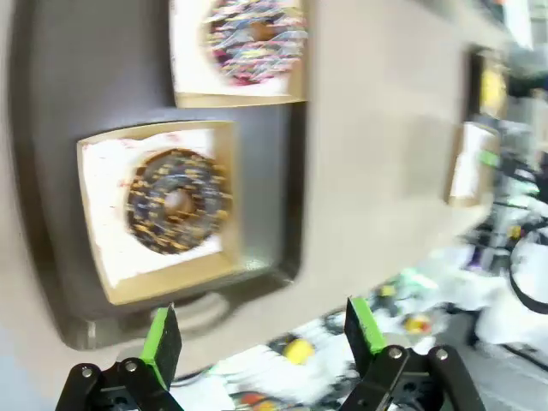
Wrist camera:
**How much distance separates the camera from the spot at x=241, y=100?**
27.3 centimeters

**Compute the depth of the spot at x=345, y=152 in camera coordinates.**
41.1 centimeters

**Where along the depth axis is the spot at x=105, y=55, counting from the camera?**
21.7 centimeters

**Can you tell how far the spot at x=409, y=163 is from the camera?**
51.2 centimeters

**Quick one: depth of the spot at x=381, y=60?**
40.4 centimeters

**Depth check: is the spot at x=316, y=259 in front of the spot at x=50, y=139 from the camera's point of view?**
nope

